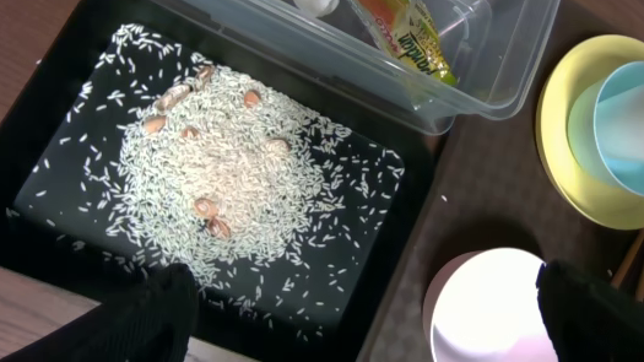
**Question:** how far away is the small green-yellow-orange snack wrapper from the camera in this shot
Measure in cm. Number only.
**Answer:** 33.1

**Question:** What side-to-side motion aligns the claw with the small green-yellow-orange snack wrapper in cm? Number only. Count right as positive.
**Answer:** +2.8

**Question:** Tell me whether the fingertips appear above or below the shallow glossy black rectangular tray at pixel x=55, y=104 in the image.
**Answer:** below

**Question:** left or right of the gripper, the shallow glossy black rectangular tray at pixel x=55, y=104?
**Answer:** left

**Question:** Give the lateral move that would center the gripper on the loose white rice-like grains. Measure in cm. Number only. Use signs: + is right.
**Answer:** -10.4

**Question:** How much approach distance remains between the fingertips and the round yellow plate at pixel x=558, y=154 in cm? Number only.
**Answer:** 25.7

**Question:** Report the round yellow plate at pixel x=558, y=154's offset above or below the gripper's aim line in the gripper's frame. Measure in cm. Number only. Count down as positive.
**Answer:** +10.1

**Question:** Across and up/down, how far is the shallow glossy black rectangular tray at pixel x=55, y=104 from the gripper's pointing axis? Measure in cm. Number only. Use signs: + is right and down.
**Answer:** [-21.4, +2.5]

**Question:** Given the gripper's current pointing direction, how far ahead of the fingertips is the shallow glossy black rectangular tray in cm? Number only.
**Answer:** 18.5

